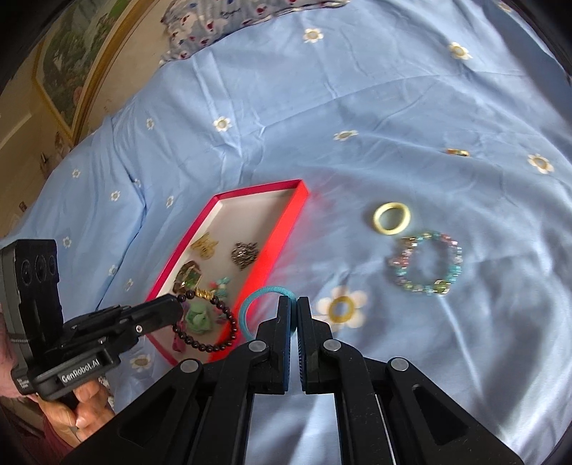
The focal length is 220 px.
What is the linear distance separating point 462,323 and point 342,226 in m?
0.160

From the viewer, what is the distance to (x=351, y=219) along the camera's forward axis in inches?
9.32

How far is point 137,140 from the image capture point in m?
0.611

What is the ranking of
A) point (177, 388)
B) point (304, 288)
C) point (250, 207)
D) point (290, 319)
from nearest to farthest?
1. point (177, 388)
2. point (290, 319)
3. point (304, 288)
4. point (250, 207)

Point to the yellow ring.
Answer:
[391, 218]

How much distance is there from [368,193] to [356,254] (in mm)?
81

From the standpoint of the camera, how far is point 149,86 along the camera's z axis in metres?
0.477

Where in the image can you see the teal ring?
(266, 291)

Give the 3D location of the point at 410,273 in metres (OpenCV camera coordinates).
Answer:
(0.101, 0.024, 0.166)

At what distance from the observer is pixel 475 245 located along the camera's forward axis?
0.141m

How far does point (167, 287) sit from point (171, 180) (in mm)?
467

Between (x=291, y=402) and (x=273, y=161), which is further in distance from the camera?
(x=273, y=161)

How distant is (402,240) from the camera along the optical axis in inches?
7.42

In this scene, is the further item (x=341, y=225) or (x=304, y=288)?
(x=341, y=225)

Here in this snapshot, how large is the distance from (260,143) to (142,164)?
0.542 m

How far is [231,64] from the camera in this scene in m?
0.412

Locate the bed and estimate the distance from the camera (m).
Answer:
[321, 107], 0.398 m

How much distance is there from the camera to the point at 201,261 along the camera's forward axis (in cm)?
34.3

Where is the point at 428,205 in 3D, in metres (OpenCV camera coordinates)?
(0.137, -0.040, 0.185)

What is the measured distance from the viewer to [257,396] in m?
0.151
